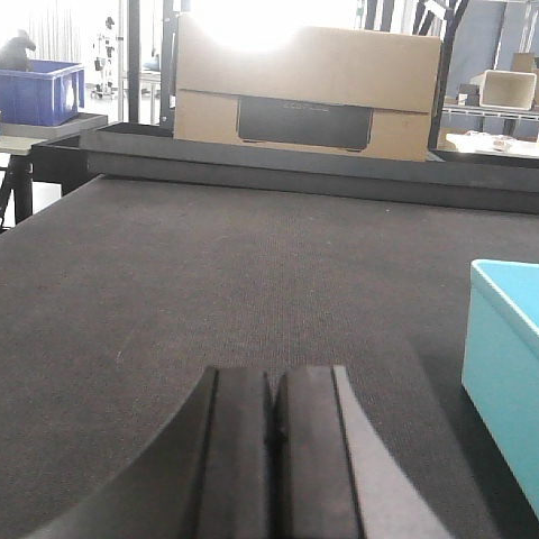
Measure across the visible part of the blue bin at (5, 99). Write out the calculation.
Physical size ≈ 13.5 cm
Edge pixels: (5, 122), (7, 70)
Apparent size = sqrt((7 - 5)^2 + (122 - 70)^2) = 52 px
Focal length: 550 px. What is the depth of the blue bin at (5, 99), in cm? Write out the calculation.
Distance = focal length * physical size / apparent size = 550 * 13.5 / 52 = 142.8 cm
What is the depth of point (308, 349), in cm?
47.2
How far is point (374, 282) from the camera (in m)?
0.627
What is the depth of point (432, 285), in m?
0.634
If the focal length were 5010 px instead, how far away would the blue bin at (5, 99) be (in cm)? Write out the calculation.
Distance = focal length * physical size / apparent size = 5010 * 13.5 / 52 = 1300.7 cm
